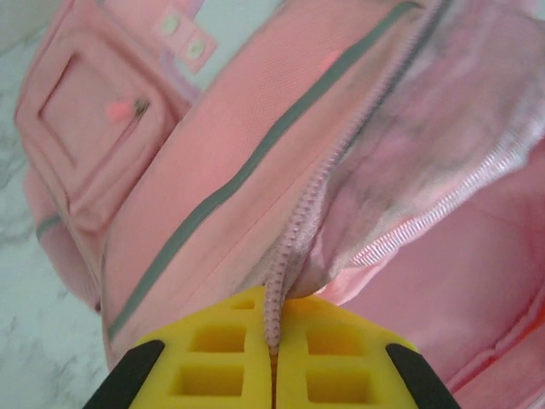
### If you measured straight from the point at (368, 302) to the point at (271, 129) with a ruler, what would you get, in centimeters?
I'd say 13.0 cm.

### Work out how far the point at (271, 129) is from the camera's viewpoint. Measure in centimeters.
Approximately 22.7 cm.

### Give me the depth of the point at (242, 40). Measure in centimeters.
26.5 cm or so.

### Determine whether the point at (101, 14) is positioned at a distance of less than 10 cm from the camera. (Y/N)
N

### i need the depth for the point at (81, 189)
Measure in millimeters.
Close to 284 mm.

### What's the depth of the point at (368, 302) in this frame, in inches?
Roughly 8.4 in from the viewpoint.

